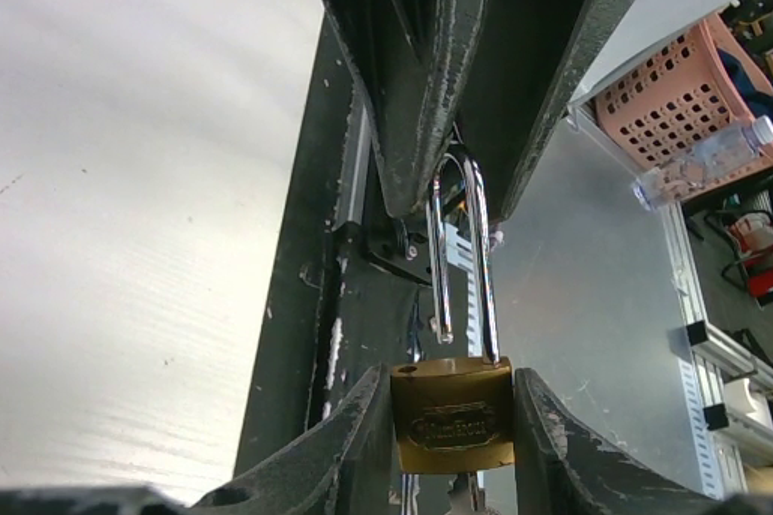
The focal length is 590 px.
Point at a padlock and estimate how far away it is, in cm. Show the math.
Location: (451, 401)
Edges: (433, 180), (459, 471)
Size in the image = √((459 - 433)² + (471 - 180)²) = 292 px
Real size ≈ 6.9 cm
Distance = focal length × real size / size in the image = 590 × 6.9 / 292 = 13.9 cm
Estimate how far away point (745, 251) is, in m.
3.931
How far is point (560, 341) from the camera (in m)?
0.533
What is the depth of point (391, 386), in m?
0.123
